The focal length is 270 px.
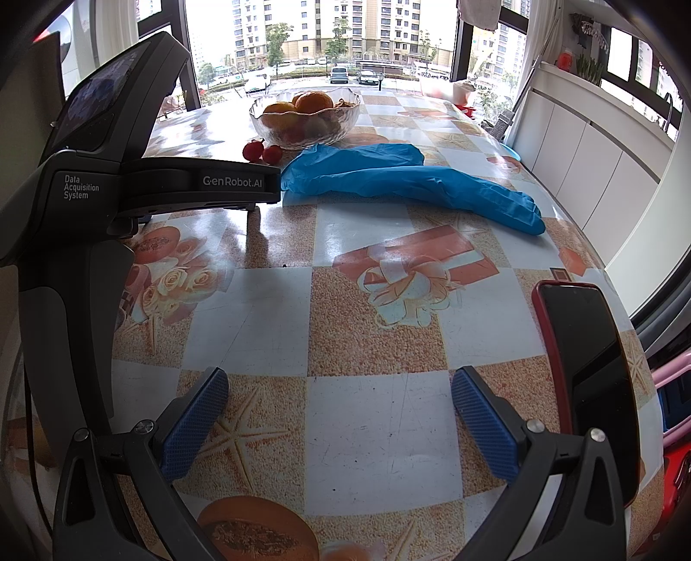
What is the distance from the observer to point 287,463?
9.2cm

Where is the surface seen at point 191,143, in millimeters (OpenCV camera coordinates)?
(-214, -221, 299)

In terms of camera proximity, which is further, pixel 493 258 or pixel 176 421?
pixel 493 258

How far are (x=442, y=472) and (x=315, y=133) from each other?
0.931ft

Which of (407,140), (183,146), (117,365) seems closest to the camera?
(117,365)

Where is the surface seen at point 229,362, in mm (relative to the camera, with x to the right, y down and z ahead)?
(-53, 32, 118)

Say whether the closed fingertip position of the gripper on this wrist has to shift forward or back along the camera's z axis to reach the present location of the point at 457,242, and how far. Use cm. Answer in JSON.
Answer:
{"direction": "forward", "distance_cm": 3.5}

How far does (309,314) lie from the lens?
0.133 metres

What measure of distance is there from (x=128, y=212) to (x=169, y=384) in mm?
85

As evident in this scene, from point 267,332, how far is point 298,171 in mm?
130

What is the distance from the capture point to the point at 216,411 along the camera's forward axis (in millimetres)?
95

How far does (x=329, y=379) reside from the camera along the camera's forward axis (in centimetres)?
11.4

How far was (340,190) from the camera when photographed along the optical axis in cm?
18.6

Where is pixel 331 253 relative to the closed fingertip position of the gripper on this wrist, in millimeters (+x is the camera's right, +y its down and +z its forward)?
(-5, -62, 29)

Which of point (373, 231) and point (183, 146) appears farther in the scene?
point (183, 146)

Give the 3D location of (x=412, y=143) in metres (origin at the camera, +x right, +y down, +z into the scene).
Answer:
(0.087, -0.178, 0.265)

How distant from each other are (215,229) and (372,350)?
139 mm

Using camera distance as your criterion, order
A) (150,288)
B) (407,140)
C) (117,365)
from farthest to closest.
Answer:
(407,140) > (150,288) > (117,365)

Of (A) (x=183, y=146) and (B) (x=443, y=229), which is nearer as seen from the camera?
(B) (x=443, y=229)

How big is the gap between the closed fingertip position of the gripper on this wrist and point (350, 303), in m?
0.034

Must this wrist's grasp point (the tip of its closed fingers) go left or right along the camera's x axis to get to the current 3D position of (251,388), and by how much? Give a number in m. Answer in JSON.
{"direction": "left", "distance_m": 0.040}

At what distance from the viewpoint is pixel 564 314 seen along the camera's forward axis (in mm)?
118

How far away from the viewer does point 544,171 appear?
1.105 m

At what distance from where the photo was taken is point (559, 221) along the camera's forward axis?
0.189m

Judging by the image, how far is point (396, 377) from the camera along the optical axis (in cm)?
11.4

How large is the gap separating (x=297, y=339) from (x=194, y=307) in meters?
0.065

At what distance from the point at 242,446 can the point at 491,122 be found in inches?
79.76
